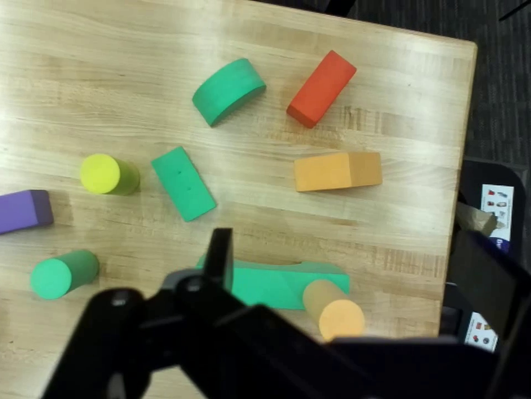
Prompt: depth from camera for the yellow cylinder at pixel column 107, row 174
Give it in inches. Tell me briefly.
Response: That's 15.1 inches.

Prompt: Length of the straight line joining the orange cylinder at pixel column 341, row 319 and the small arch at pixel column 229, row 90? Give it in inches. Tell me briefly.
Response: About 10.0 inches.

Prompt: Is the orange wedge's width under 4 inches? Write 1 for yes and 0 for no.
Response: 1

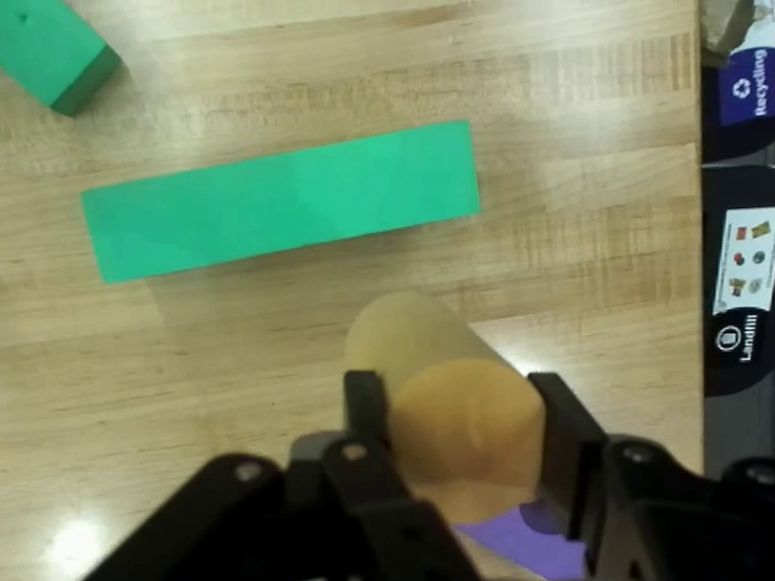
Prompt: depth from camera for the orange cylinder
Give it in inches. Tell me briefly.
Response: That's 5.9 inches.

Prompt: Length of the straight line joining the long green arch block at pixel column 282, row 202 and the orange cylinder at pixel column 468, row 444? Give it in inches. Tell me briefly.
Response: About 5.9 inches.

Prompt: Is the long green arch block at pixel column 282, row 202's width under 2 inches? Write 1 for yes and 0 for no.
Response: 1

